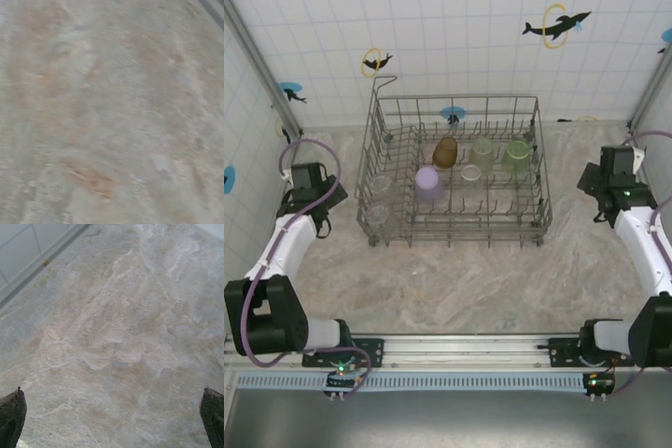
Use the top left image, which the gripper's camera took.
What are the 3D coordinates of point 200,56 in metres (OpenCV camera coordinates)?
(0.089, -0.055, 0.348)

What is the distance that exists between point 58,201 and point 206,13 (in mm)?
243

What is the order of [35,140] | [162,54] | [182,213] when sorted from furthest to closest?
[162,54], [35,140], [182,213]

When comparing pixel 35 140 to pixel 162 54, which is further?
pixel 162 54

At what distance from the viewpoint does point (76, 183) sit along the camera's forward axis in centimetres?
30.5

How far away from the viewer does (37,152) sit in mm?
320

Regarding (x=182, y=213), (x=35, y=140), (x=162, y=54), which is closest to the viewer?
(x=182, y=213)

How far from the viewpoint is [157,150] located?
0.310 metres

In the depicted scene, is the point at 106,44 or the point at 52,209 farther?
the point at 106,44

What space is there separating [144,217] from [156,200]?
1.7 cm

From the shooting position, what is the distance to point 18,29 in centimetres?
38.4

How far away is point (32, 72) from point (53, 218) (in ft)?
0.480

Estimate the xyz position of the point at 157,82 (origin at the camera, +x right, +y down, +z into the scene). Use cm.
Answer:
(4.4, -2.8, 34.0)

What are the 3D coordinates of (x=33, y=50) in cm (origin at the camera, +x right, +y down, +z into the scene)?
(-8.0, -6.2, 36.9)

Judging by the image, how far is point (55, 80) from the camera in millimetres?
351

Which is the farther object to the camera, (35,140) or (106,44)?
(106,44)

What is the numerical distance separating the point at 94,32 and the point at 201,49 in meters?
0.112

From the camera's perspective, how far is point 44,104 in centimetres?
34.1

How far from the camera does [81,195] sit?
0.982ft

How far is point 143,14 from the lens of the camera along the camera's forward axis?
0.378m

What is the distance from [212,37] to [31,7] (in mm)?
198

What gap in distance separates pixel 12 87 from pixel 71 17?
99 mm

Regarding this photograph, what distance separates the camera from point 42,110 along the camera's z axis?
33.8cm
